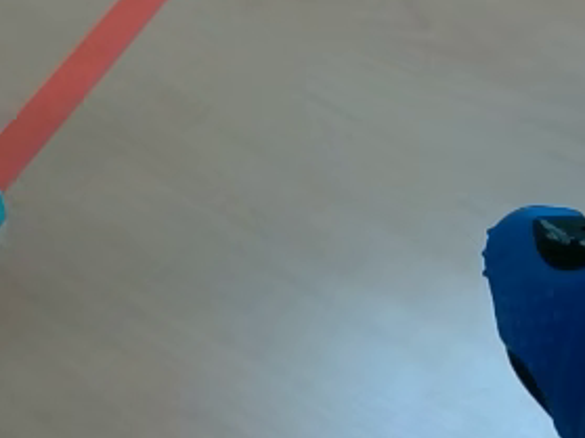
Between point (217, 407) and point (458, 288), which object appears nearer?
point (217, 407)

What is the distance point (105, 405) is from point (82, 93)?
0.495 feet

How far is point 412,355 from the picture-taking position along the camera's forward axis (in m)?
0.338

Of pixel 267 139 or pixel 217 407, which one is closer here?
pixel 217 407

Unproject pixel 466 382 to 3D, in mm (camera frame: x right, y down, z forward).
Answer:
(69, 66, 335)

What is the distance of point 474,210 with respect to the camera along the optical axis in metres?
0.376

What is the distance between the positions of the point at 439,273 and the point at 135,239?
13.1 centimetres

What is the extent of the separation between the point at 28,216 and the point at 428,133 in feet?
0.618

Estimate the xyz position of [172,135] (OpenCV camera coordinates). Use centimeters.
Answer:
(-5.5, -3.9, 37.6)

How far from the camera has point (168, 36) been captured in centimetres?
40.4

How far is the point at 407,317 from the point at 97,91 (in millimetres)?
177

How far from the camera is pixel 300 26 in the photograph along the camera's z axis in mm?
418

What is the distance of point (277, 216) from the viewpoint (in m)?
0.362

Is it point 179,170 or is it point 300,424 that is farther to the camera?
point 179,170

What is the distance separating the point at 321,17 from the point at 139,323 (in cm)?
18.9

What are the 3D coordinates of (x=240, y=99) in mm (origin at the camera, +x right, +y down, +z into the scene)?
(-25, -57, 391)

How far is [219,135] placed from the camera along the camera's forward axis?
14.93 inches

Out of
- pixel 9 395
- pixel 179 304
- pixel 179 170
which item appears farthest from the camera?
pixel 179 170

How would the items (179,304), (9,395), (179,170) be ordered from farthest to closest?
(179,170) > (179,304) > (9,395)

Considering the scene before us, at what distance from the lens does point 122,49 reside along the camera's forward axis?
0.397 meters

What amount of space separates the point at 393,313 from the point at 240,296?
6.4 cm

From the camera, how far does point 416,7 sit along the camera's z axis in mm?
433

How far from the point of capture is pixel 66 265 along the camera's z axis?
1.108 feet
